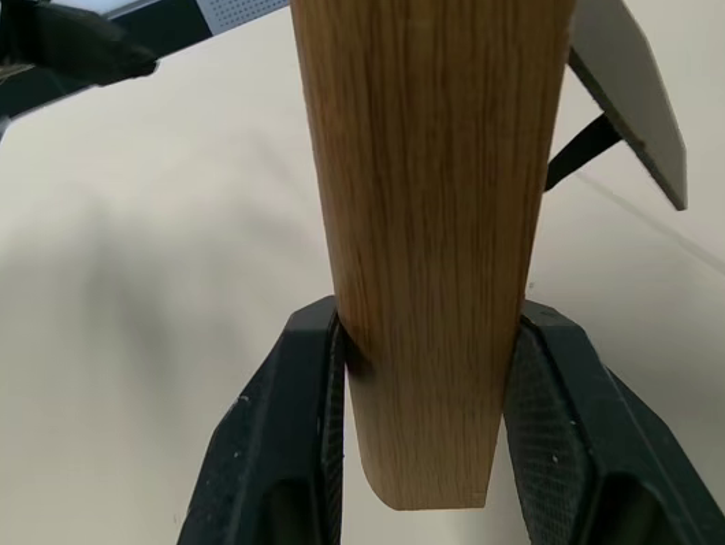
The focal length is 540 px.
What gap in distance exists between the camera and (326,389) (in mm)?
69

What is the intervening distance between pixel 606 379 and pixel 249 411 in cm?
4.5

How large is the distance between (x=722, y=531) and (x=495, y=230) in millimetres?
41

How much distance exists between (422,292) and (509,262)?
1.3 cm

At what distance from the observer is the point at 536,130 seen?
64 millimetres

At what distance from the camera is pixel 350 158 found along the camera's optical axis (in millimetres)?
65

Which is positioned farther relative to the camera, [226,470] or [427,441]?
[427,441]

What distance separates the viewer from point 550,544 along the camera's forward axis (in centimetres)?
7.0

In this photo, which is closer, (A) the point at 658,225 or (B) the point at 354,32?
(B) the point at 354,32

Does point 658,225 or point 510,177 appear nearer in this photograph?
point 510,177

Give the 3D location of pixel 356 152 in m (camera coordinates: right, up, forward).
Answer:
(-0.001, 0.014, 0.065)

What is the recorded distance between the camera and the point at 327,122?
6.4cm

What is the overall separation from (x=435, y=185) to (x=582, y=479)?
0.038 meters

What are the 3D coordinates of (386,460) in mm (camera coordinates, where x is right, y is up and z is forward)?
(5, -36, 104)

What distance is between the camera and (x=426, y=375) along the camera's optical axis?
8.6 centimetres

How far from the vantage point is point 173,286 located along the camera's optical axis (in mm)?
282

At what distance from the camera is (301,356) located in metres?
0.074

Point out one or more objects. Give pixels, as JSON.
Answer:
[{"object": "fold-out stand", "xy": [627, 75]}]
